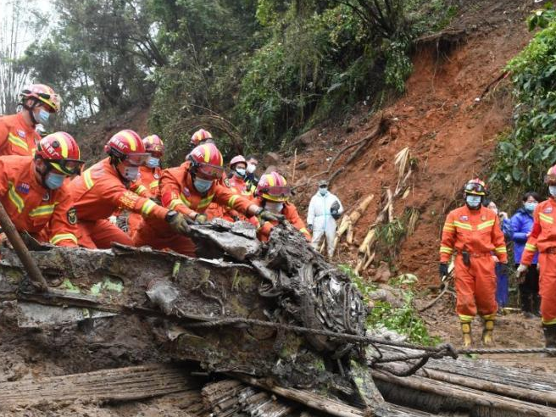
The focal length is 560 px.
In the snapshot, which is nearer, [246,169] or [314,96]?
[246,169]

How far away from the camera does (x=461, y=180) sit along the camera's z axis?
10.6 metres

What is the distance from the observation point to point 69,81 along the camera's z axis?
2435 cm

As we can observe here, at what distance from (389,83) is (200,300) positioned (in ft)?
35.4

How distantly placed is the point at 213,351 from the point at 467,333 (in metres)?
4.14

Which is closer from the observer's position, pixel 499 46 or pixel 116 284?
pixel 116 284

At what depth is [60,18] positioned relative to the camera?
2217 cm

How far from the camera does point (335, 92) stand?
49.1ft

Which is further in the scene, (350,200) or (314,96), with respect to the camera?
(314,96)

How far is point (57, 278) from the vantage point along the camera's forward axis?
3.85 metres

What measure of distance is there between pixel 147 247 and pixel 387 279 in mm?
7069

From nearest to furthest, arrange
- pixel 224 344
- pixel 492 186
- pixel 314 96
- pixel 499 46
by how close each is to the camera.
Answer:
pixel 224 344, pixel 492 186, pixel 499 46, pixel 314 96

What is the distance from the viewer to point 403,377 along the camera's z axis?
160 inches

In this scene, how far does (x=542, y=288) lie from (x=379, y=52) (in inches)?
347

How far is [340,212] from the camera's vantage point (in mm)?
10999

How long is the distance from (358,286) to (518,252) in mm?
2328

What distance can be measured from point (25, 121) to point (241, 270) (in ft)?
10.2

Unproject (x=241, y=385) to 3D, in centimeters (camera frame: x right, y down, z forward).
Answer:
(-24, 119, 378)

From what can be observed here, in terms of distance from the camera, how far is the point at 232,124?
54.9ft

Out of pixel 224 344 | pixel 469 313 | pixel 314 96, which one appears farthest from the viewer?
pixel 314 96

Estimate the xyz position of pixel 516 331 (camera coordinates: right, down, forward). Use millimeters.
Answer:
(3175, 1645, 7659)

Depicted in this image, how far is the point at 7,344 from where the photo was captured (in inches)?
163

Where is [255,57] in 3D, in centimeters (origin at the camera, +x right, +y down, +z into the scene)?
(-67, -449, 1663)
